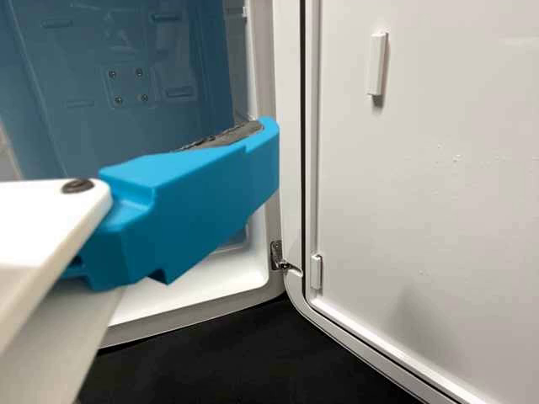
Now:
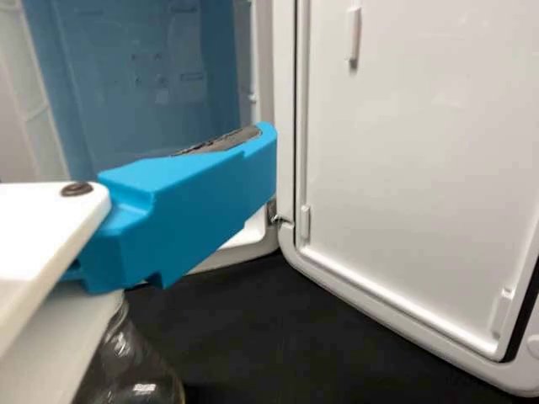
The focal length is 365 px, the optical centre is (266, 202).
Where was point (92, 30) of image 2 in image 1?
[61, 46]
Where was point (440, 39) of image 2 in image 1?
[498, 81]
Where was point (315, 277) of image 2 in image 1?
[328, 331]
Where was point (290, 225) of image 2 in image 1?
[299, 273]
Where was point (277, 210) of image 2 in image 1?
[283, 255]
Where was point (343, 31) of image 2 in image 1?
[364, 61]
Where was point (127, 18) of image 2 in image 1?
[102, 29]
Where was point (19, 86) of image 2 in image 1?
out of view
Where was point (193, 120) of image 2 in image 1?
[182, 140]
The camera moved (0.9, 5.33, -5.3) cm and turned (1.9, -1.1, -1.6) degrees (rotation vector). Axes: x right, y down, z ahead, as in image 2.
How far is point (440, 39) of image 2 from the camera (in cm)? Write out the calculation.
Same point in image 1: (498, 81)
Lens distortion: small
Corrected for the turn = (498, 81) rotated by (-1.9, 1.1, 1.6) degrees = (509, 99)
Disparity in x = 509 − 440 = 69 px
Pixels from centre = 509 − 266 = 243 px
Depth = (focal length × move right − pixels from centre × move ahead) ÷ disparity = (365 × 0.9 − 243 × (-5.3)) ÷ 69 = (328.5 − (-1287.9)) ÷ 69 = 1616.4 ÷ 69 = 23.4 cm
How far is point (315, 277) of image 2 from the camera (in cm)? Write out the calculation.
Same point in image 1: (328, 331)
Lens distortion: small
Corrected for the turn = (328, 331) rotated by (-1.9, 1.1, 1.6) degrees = (332, 347)
Disparity in y = 347 − 277 = 70 px
Pixels from centre = 347 − 202 = 145 px
Depth = (focal length × move down − pixels from centre × move ahead) ÷ disparity = (365 × 5.33 − 145 × (-5.3)) ÷ 70 = (1945.45 − (-768.5)) ÷ 70 = 2713.95 ÷ 70 = 38.8 cm
